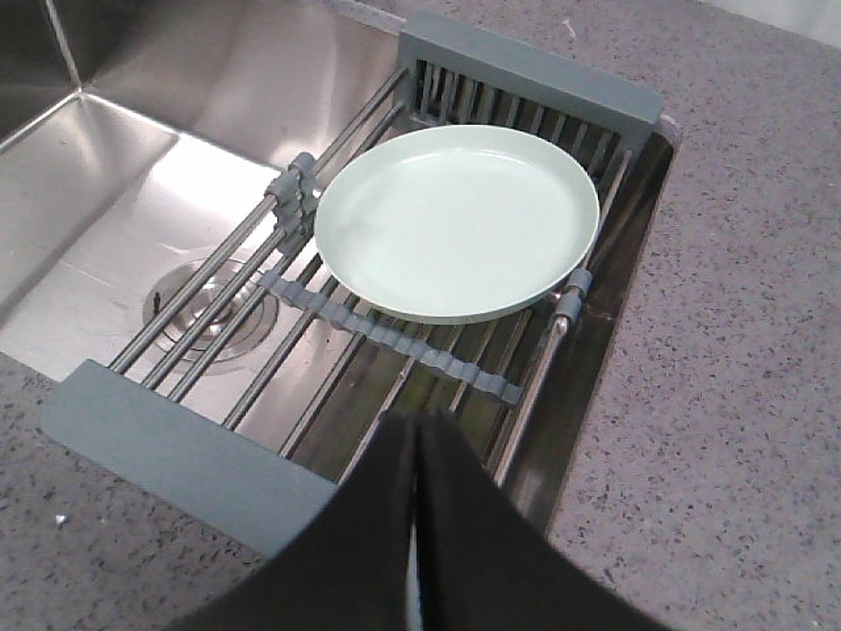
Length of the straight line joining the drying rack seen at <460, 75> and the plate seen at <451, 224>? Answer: 4.9 inches
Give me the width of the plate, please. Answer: 6.8 inches
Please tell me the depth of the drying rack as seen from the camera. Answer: 18.9 inches
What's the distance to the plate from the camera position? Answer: 17.0 inches
